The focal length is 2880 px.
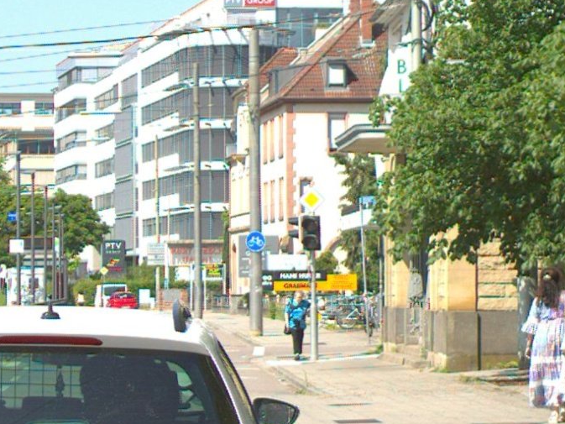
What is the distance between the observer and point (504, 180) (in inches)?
1774

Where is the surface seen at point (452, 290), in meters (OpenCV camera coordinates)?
(3.10, 1.44, 52.66)

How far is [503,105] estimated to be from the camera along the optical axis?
1665 inches

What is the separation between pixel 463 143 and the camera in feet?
142

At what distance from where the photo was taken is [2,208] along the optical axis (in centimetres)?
6111

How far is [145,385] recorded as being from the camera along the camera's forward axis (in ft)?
30.1

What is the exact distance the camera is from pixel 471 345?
49.6m

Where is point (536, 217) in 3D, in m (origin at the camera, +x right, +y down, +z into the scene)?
(3.83, 0.09, 43.56)

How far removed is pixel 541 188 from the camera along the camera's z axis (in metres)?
43.1

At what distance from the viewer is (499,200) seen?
43.6m

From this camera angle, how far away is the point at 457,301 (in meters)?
52.2
